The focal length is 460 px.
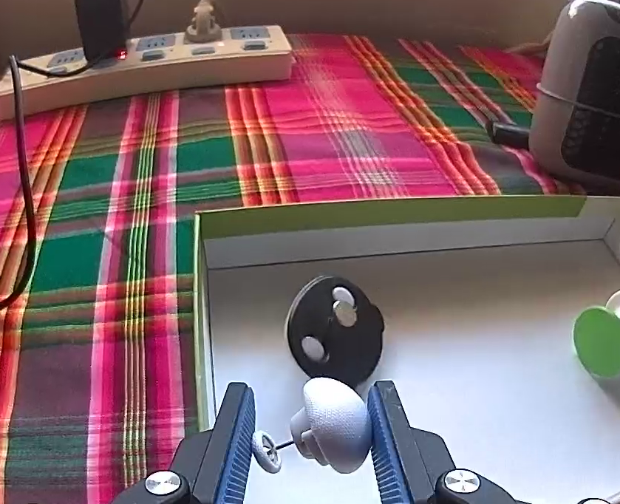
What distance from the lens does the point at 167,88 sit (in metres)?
0.335

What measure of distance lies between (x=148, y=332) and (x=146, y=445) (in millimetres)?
51

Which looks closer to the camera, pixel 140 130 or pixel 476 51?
pixel 140 130

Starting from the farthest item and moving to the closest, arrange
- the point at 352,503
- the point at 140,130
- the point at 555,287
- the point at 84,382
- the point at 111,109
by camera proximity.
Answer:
the point at 111,109
the point at 140,130
the point at 555,287
the point at 84,382
the point at 352,503

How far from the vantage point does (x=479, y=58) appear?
0.455 metres

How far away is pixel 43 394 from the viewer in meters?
0.156

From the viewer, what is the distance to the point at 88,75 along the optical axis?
31.0cm

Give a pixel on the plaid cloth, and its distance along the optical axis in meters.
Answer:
(132, 190), 0.247 meters

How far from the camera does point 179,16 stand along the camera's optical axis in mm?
456

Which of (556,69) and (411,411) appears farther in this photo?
(556,69)

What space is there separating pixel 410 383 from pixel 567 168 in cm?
20.3

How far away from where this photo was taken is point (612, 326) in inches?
6.40

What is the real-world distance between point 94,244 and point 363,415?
0.172 metres

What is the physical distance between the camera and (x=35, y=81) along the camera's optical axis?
0.305 metres

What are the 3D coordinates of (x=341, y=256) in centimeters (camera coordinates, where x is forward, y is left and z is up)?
(21.4, -1.5, -0.2)

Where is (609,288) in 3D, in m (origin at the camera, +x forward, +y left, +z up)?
(0.216, -0.168, -0.018)

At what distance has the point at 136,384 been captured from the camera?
165 mm

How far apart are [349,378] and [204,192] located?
5.42 inches
